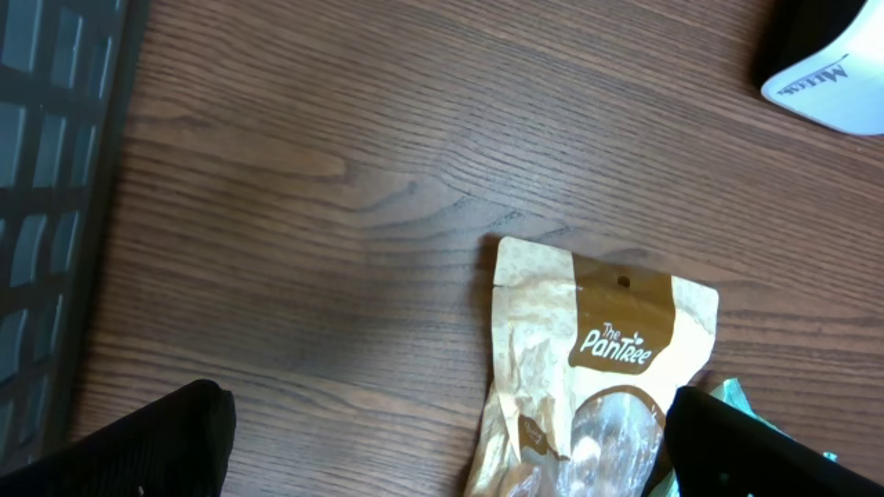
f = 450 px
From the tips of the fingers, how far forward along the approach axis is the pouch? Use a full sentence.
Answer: In the pointing direction, the distance still to close between the jaws and the pouch is 11.9 cm.
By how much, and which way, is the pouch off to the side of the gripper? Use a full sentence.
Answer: Measured sideways from the fingers, the position of the pouch is 8.2 cm right.
